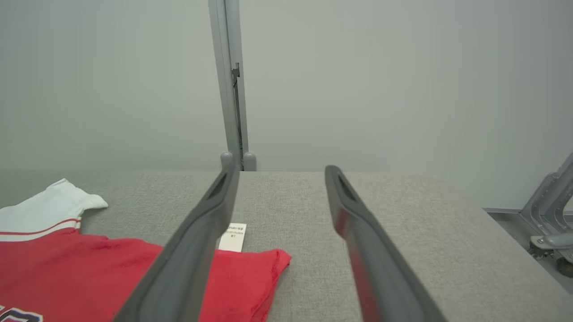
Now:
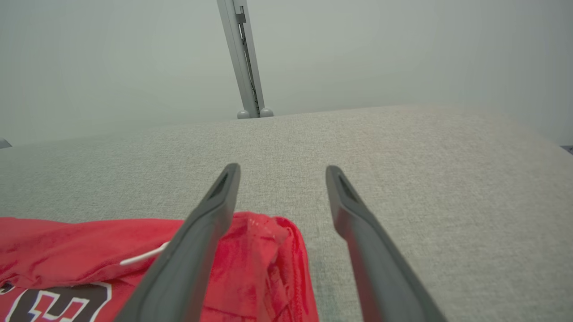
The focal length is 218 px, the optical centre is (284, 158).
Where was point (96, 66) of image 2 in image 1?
[83, 92]
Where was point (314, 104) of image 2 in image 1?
[296, 150]
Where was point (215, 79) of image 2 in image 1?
[203, 118]
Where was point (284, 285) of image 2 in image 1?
out of view
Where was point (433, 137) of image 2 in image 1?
[397, 212]
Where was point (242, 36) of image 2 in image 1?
[234, 84]
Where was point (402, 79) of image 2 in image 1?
[376, 137]
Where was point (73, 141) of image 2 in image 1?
[49, 176]
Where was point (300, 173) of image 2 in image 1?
[279, 243]
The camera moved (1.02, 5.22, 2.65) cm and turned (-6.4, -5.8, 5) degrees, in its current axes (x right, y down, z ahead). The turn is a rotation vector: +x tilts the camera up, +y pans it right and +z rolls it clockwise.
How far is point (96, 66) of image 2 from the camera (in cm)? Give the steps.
Same point in image 1: (83, 92)
Lens distortion: too large to triangulate
Depth by eye ≈ 58.1 cm
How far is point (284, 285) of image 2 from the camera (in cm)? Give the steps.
Same point in image 1: out of view, so can't triangulate
Depth by eye ≈ 13.3 cm
